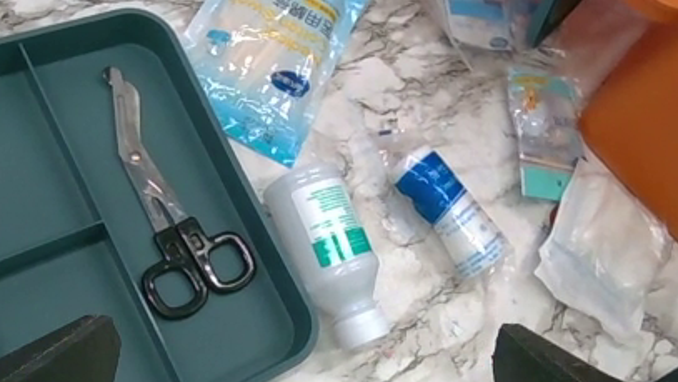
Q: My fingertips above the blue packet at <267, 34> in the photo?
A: no
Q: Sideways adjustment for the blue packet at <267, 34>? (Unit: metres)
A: left by 0.029 metres
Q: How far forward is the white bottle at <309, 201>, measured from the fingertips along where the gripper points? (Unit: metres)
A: about 0.163 metres
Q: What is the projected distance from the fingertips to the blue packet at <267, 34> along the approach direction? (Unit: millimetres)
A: about 279 millimetres
